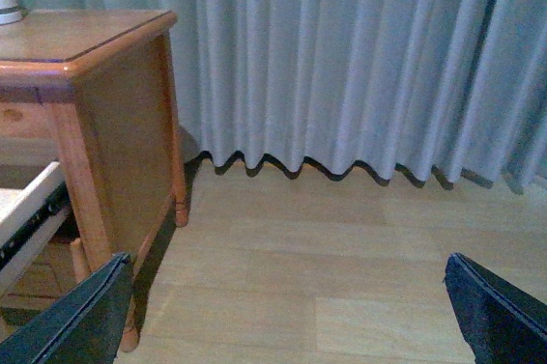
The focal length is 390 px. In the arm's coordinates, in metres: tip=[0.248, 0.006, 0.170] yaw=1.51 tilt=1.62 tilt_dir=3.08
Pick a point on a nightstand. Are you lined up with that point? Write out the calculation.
Nightstand: at (92, 52)
Going straight down, the gripper lands: below the image
Gap right in the image ≈ -0.205 m
Gap up in the image ≈ 0.396 m
Image right, in the arm's axes = (cos(yaw), sin(yaw)) = (cos(1.51), sin(1.51)) = (0.061, 0.998)
Image up, in the arm's axes = (-sin(yaw), cos(yaw)) = (-0.998, 0.061)
Move = gap right × image right + gap up × image up = -0.205 × (0.061, 0.998) + 0.396 × (-0.998, 0.061) = (-0.408, -0.180) m
Target = tip + move = (0.248, 0.006) + (-0.408, -0.180) = (-0.160, -0.174) m
Distance to move = √((-0.408)² + (-0.180)²) = 0.446 m
Lined up (within 0.02 m)? 0.446 ≥ 0.02, so no
